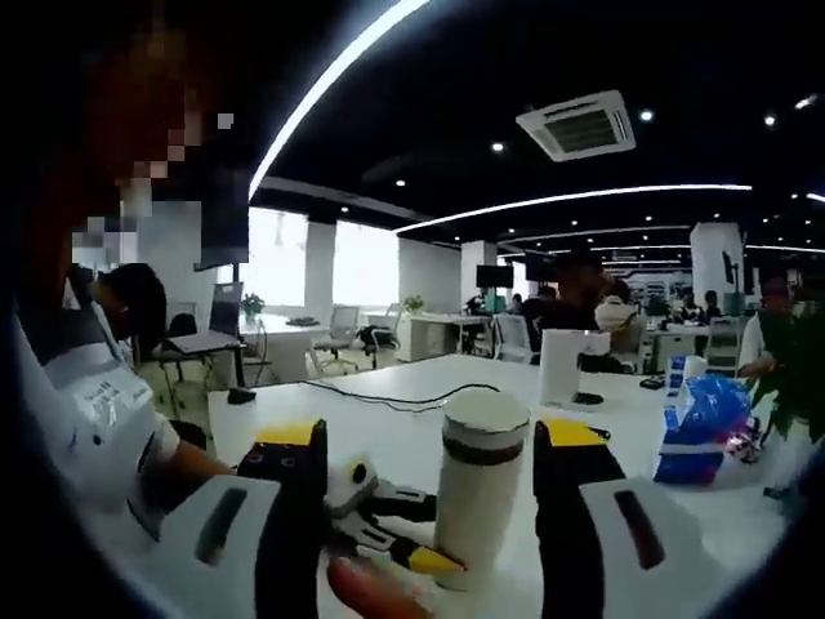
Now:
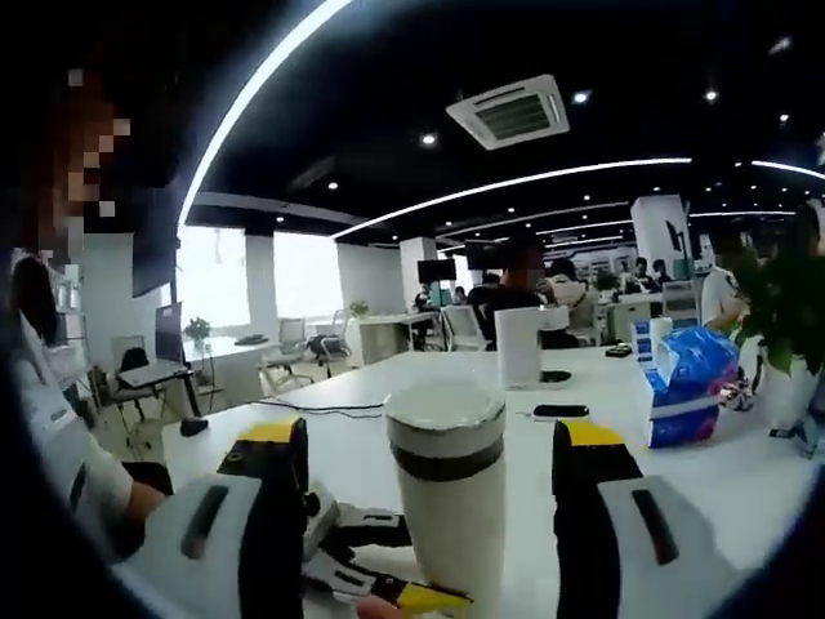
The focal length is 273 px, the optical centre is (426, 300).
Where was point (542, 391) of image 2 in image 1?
[574, 411]
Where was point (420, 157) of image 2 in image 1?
[489, 164]
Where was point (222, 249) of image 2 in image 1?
[284, 232]
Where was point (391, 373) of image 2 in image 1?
[435, 373]
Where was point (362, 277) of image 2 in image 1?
[421, 274]
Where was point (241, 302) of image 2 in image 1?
[297, 284]
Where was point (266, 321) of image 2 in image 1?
[319, 306]
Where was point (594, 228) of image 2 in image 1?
[653, 250]
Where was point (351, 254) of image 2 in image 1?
[412, 250]
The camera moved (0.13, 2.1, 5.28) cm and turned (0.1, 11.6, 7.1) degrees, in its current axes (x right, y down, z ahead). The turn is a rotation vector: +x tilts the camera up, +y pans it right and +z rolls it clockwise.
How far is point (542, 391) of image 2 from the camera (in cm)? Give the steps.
In image 1: (574, 411)
Lens distortion: too large to triangulate
Depth by eye ≈ 63.0 cm
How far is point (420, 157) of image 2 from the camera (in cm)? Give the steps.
In image 1: (489, 164)
Lens distortion: too large to triangulate
Depth by eye ≈ 346.6 cm
